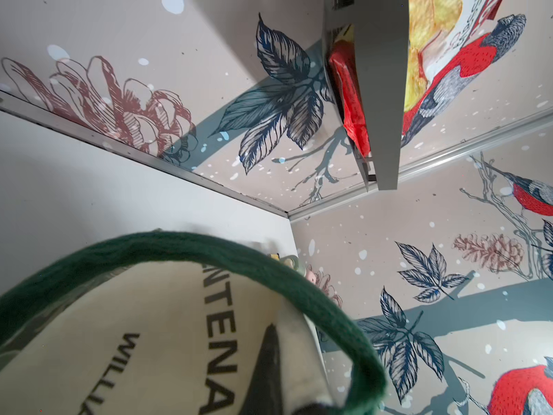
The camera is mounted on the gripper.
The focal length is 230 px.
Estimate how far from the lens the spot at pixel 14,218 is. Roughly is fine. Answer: Somewhere near 24 cm.
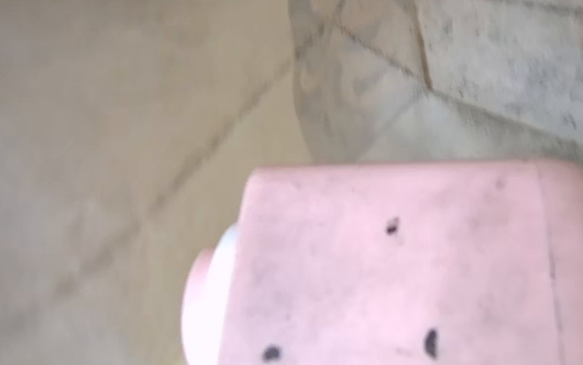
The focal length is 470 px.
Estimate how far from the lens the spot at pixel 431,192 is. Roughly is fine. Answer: Somewhere near 7 cm.
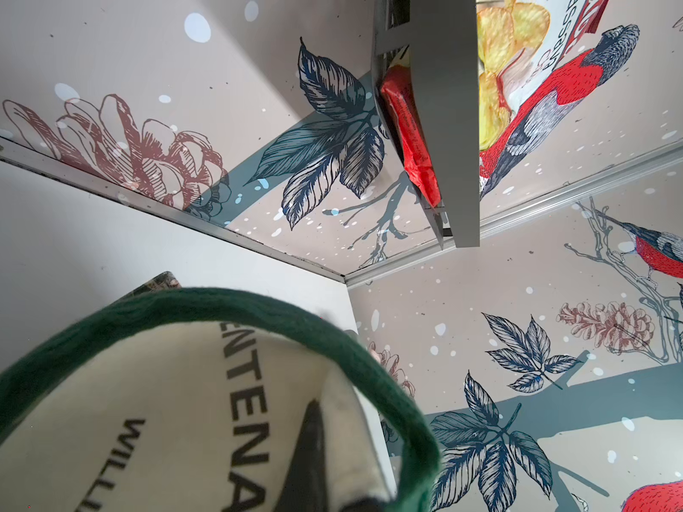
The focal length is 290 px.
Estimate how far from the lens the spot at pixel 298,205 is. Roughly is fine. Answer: Somewhere near 56 cm.
